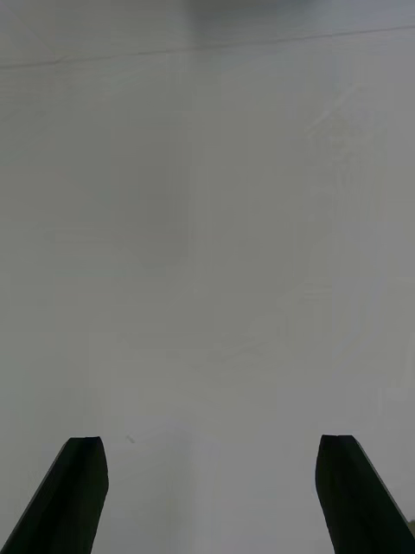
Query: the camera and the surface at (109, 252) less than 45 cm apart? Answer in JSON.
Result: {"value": true}
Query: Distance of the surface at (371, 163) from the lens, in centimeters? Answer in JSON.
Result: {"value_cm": 22.8}
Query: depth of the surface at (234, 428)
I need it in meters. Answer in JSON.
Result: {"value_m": 0.234}
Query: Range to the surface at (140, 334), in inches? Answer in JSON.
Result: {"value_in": 9.4}
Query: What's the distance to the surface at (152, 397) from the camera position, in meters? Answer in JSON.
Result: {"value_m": 0.238}
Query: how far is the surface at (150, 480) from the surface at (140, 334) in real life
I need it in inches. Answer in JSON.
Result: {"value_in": 4.1}
